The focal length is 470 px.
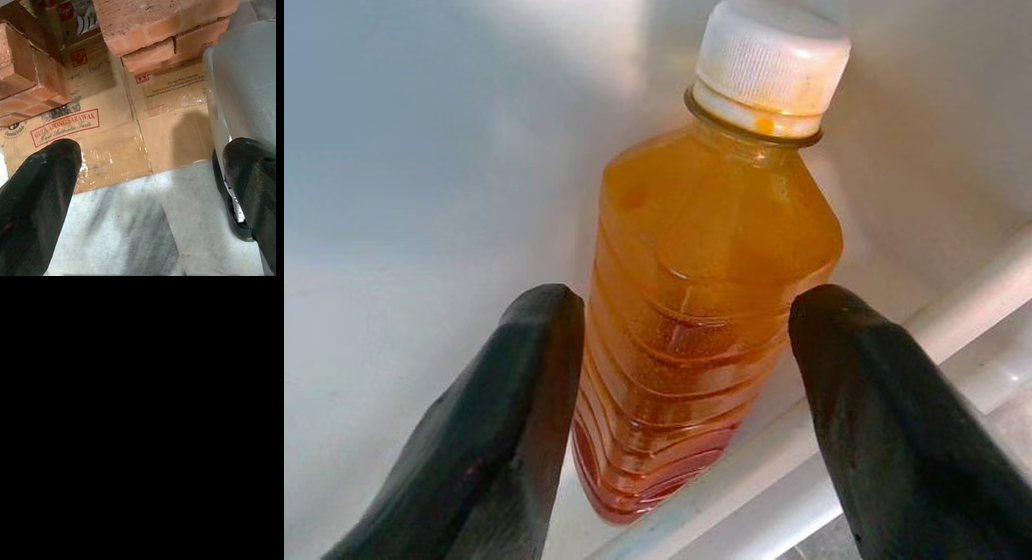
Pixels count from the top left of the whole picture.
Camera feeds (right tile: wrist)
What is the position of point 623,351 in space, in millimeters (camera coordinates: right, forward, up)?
(-8, 112, -19)

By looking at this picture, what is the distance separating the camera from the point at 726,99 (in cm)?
8.9

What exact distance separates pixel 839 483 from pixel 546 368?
52 mm

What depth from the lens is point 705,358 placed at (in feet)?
0.34

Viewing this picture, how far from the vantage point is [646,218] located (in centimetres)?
9.5

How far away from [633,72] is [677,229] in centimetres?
4.7

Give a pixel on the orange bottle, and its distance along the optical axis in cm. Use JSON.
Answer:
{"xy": [705, 338], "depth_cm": 10.0}

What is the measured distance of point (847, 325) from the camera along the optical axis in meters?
0.08

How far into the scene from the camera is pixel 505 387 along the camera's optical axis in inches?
2.49

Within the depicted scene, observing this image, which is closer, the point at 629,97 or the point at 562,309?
the point at 562,309

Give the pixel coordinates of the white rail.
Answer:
[939,351]

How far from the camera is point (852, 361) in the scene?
7.2 centimetres

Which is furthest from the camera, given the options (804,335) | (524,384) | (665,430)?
(665,430)

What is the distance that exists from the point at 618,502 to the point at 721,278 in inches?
3.56

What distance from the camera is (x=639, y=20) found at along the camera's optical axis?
107 mm

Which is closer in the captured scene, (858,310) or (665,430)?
(858,310)

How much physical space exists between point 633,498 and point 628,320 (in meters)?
0.07

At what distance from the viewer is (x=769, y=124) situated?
0.291ft

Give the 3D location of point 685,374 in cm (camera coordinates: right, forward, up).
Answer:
(0.7, 10.7, -2.3)
